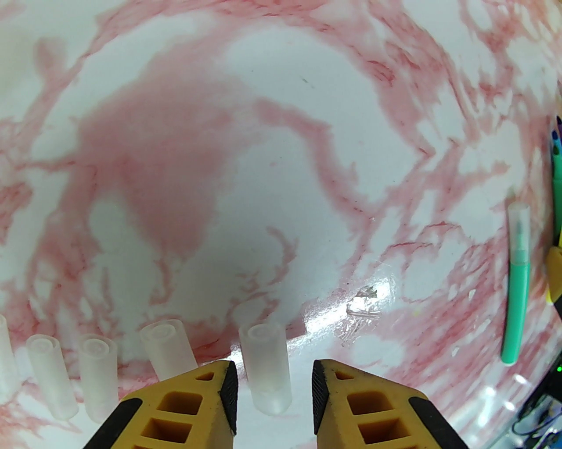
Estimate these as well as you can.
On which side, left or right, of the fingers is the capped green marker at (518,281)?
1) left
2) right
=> 2
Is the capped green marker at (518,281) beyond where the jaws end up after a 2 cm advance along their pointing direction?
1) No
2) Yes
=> 2
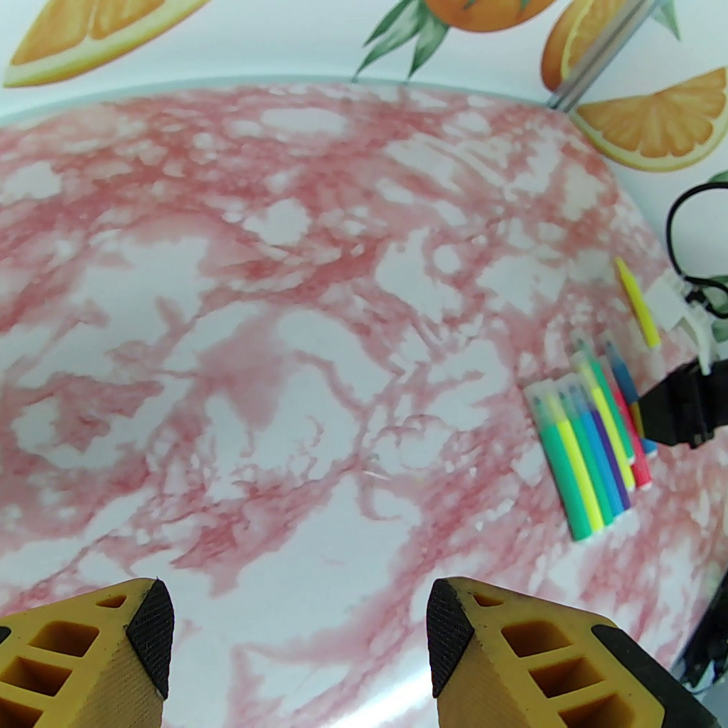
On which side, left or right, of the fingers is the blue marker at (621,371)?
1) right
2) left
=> 1
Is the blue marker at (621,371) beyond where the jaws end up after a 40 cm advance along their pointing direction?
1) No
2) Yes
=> 1
